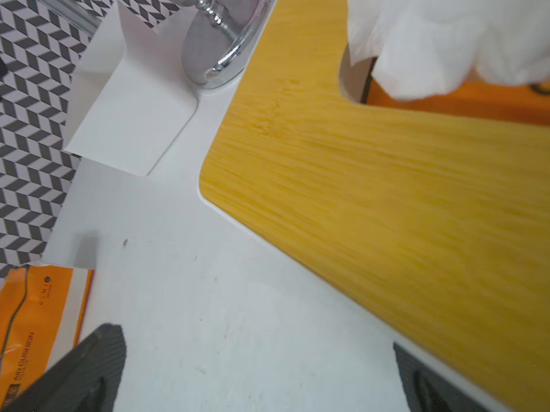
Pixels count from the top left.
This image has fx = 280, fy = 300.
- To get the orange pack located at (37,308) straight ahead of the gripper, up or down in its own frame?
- down
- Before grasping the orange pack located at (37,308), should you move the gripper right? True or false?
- false
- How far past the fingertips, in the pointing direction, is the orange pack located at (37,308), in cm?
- 15.8 cm
